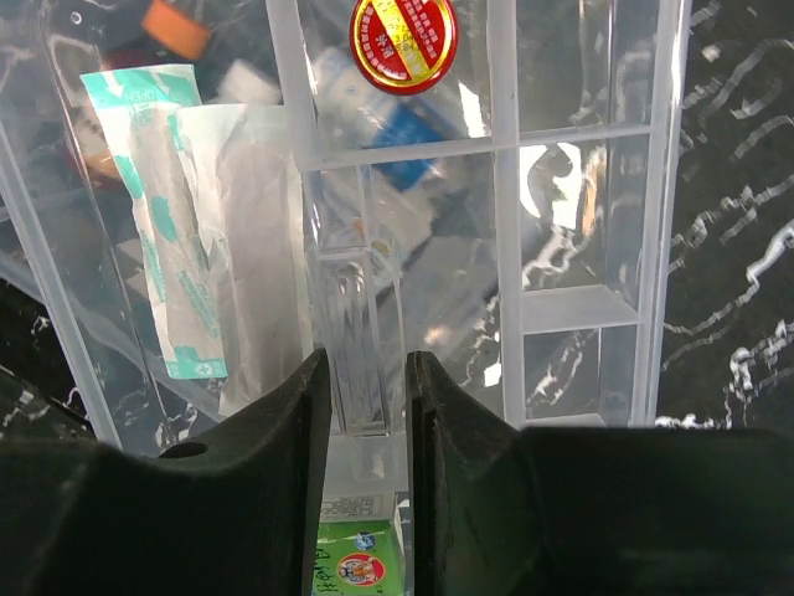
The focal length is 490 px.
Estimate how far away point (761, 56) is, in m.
0.263
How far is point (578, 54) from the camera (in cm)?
25.7
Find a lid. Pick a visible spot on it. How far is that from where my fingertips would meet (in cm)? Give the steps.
Where the fingertips would meet: at (371, 357), depth ≈ 14.9 cm
Lid: at (403, 40), depth ≈ 11.4 cm
Forward = object depth - fingertip depth = 11.4 - 14.9 = -3.5 cm
Right of the fingertips ≈ 0.9 cm
Down from the fingertips ≈ -7.8 cm
Distance = √(forward² + right² + down²) = √((-3.5)² + 0.9² + (-7.8)²) = 8.6 cm
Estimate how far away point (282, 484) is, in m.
0.073
